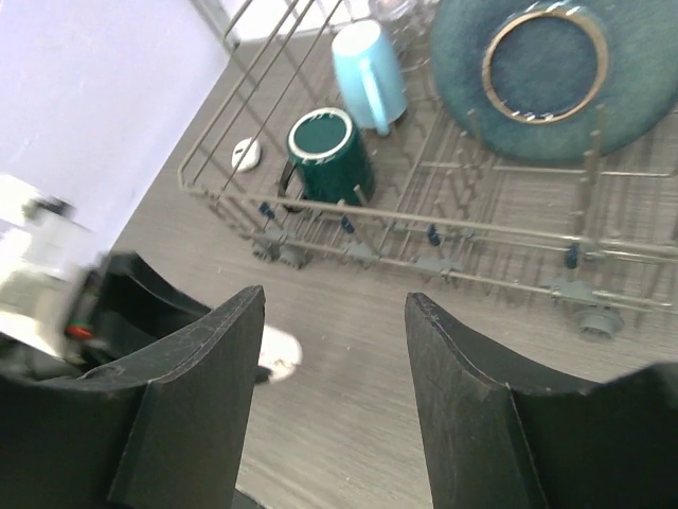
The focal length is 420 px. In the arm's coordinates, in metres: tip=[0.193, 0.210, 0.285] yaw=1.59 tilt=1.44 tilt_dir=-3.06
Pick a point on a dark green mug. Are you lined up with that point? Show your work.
Dark green mug: pixel (325, 145)
Going straight down, the gripper lands at: (468, 423)
Gap right in the image ≈ -0.084 m
Gap up in the image ≈ 0.259 m
Image right, in the arm's axes = (cos(yaw), sin(yaw)) = (cos(1.59), sin(1.59)) = (-0.019, 1.000)
Image up, in the arm's axes = (-sin(yaw), cos(yaw)) = (-1.000, -0.019)
Move = gap right × image right + gap up × image up = -0.084 × (-0.019, 1.000) + 0.259 × (-1.000, -0.019) = (-0.257, -0.089) m
New position = tip + move = (0.193, 0.210) + (-0.257, -0.089) = (-0.064, 0.121) m
Length of the move = √((-0.257)² + (-0.089)²) = 0.272 m
Lined up (within 0.02 m)? 0.272 ≥ 0.02, so no
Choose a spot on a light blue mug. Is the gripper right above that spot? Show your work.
Light blue mug: pixel (371, 82)
Going straight down, the gripper lands at: (468, 423)
Gap right in the image ≈ -0.033 m
Gap up in the image ≈ 0.346 m
Image right, in the arm's axes = (cos(yaw), sin(yaw)) = (cos(1.59), sin(1.59)) = (-0.019, 1.000)
Image up, in the arm's axes = (-sin(yaw), cos(yaw)) = (-1.000, -0.019)
Move = gap right × image right + gap up × image up = -0.033 × (-0.019, 1.000) + 0.346 × (-1.000, -0.019) = (-0.345, -0.040) m
New position = tip + move = (0.193, 0.210) + (-0.345, -0.040) = (-0.152, 0.170) m
Length of the move = √((-0.345)² + (-0.040)²) = 0.347 m
Lined up (within 0.02 m)? 0.347 ≥ 0.02, so no
